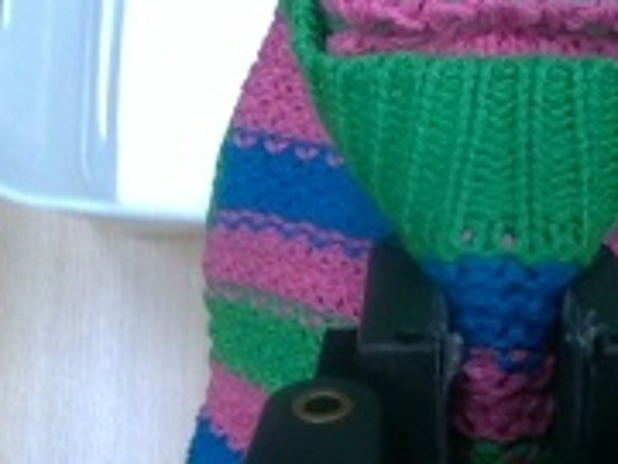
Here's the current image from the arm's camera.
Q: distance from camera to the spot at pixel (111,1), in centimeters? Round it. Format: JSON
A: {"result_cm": 31}
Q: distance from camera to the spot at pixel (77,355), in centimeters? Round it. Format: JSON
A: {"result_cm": 29}
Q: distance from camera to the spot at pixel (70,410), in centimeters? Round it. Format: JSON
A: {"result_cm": 29}
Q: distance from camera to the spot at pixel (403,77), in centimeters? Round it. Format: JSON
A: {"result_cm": 9}
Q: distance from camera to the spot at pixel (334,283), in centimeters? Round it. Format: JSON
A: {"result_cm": 11}
